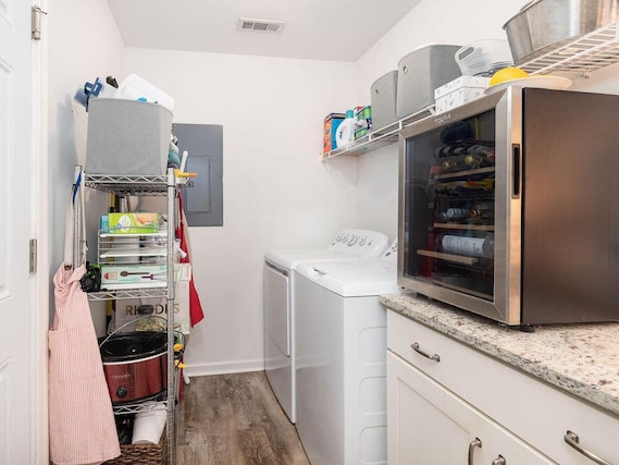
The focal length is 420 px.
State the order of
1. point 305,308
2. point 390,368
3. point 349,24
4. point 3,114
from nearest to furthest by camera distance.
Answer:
point 3,114 → point 390,368 → point 305,308 → point 349,24

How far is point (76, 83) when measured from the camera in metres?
1.85

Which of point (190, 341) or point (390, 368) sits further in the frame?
point (190, 341)

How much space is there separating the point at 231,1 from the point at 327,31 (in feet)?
2.29

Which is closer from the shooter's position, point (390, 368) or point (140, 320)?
point (390, 368)

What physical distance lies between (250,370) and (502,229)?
264cm

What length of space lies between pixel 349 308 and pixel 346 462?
1.91 feet

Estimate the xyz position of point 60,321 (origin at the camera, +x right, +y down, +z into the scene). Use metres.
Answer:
(-0.89, 0.32, 1.50)

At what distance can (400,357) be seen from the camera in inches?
55.9

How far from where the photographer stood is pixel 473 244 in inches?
46.6

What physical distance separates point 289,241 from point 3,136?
225 centimetres

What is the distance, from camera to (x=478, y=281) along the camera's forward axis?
3.76 feet

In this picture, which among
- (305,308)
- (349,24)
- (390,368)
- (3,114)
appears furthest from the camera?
(349,24)

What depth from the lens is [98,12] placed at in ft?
7.21

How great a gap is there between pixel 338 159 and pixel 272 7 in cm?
125

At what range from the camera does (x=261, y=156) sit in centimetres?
323

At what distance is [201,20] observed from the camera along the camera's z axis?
2595mm

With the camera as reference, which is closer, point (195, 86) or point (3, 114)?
point (3, 114)

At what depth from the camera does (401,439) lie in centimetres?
140

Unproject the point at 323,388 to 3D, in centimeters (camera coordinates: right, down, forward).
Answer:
(6, 69, 185)

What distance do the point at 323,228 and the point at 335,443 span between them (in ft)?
6.15

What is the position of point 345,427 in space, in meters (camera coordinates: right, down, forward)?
(0.14, 0.75, 1.60)

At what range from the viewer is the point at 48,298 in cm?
149
